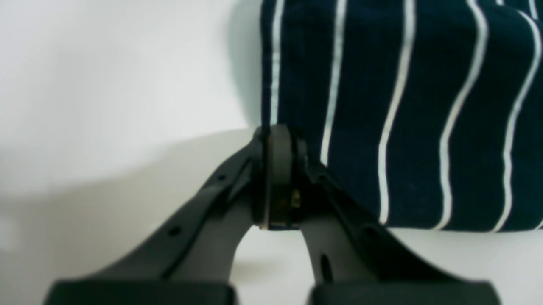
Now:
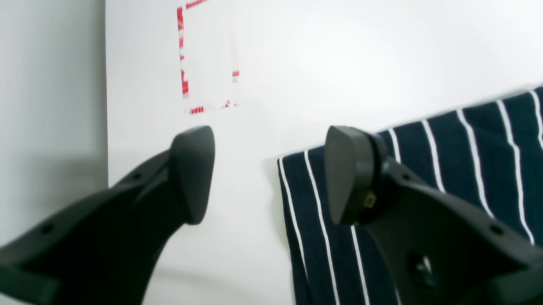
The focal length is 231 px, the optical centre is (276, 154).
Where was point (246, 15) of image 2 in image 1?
out of view
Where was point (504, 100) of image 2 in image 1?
out of view
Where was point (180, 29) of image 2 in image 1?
out of view
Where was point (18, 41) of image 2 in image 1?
out of view
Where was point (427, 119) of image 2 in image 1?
out of view
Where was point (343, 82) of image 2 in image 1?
out of view
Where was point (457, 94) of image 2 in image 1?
out of view
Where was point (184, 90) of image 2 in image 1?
out of view
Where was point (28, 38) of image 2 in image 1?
out of view
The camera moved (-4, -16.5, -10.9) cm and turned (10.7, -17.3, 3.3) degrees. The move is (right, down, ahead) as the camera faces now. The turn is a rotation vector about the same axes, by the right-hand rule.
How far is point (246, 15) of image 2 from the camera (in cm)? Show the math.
In image 1: out of view, so can't triangulate
Estimated depth ~ 27.5 cm
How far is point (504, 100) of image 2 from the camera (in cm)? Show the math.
In image 1: out of view, so can't triangulate
Estimated depth ~ 17.7 cm
